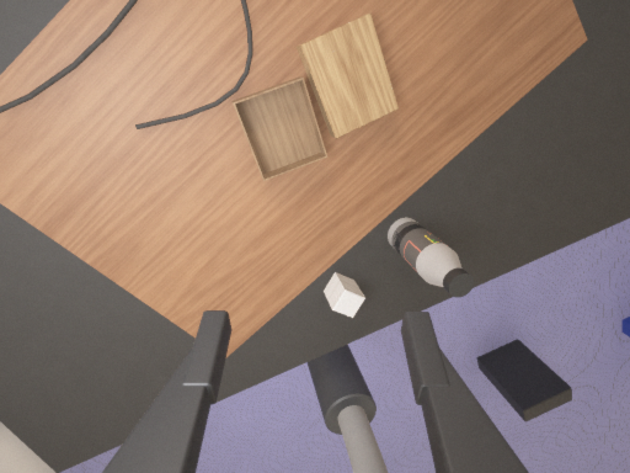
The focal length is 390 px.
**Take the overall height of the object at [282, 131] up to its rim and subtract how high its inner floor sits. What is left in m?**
0.024 meters.

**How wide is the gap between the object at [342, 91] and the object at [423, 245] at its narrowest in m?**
0.148 meters.

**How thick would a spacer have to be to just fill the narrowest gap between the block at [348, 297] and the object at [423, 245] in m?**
0.073 meters.

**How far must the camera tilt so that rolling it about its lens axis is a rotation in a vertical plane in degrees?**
64 deg.

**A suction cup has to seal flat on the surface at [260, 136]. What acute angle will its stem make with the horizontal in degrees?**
90 deg.

